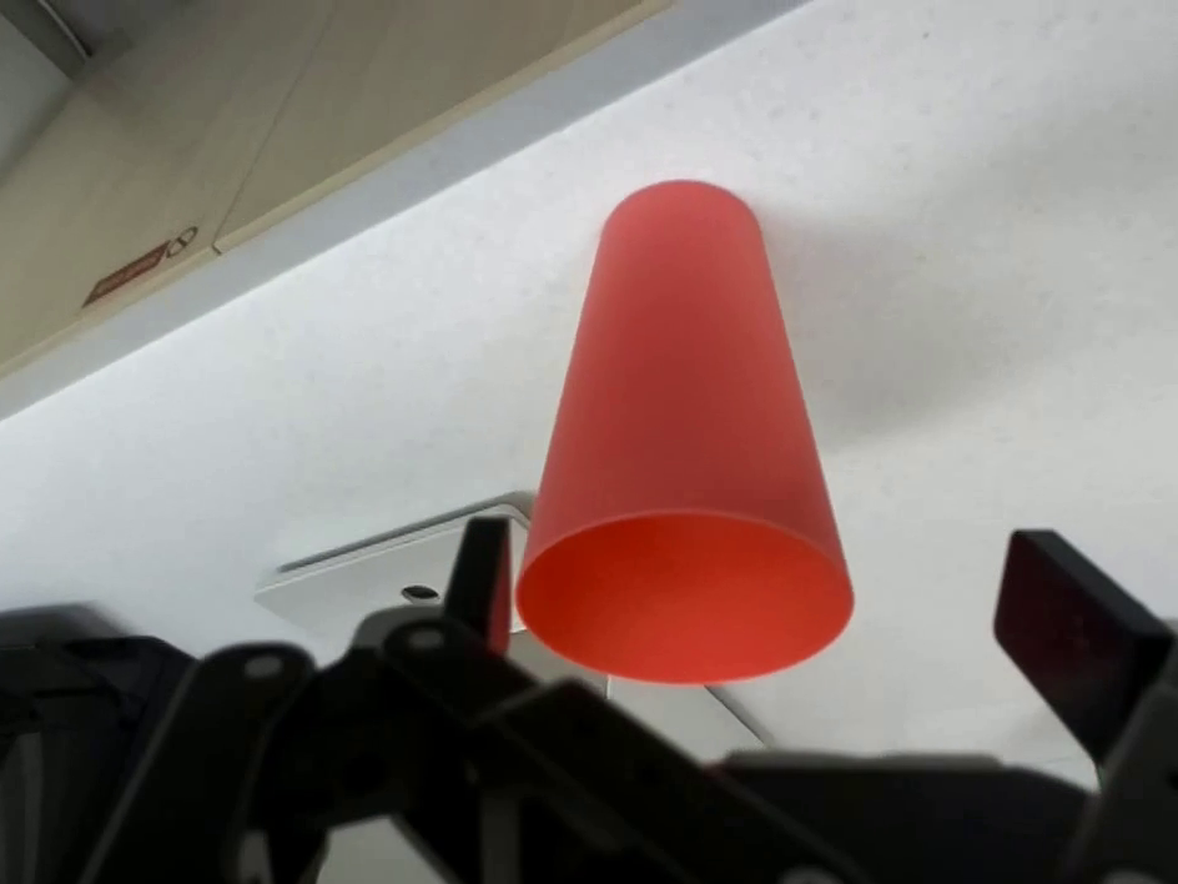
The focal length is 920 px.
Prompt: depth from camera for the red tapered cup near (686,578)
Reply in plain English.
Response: The range from the camera to the red tapered cup near (686,578) is 27.5 cm.

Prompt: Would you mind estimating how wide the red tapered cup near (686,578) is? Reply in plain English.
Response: The real-world width of the red tapered cup near (686,578) is close to 7.2 cm.

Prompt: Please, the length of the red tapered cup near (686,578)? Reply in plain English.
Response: The real-world length of the red tapered cup near (686,578) comes to approximately 14.1 cm.

